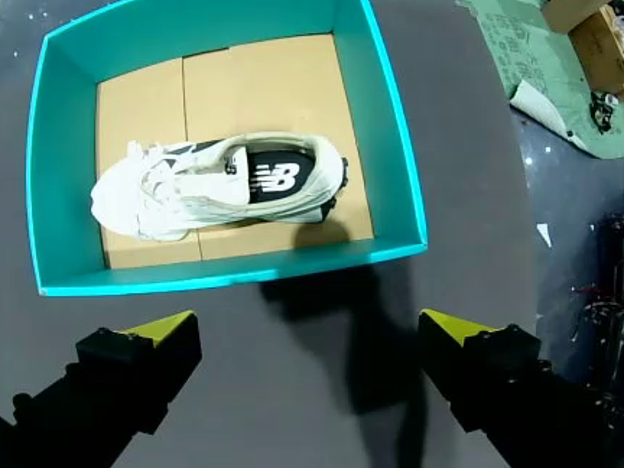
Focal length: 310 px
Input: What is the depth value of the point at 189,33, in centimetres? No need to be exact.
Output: 30 centimetres
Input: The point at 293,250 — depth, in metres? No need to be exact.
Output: 0.35 metres
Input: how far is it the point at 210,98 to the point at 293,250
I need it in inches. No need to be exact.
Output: 9 inches
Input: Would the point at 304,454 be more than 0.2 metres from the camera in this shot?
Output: yes
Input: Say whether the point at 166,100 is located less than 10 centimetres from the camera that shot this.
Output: no
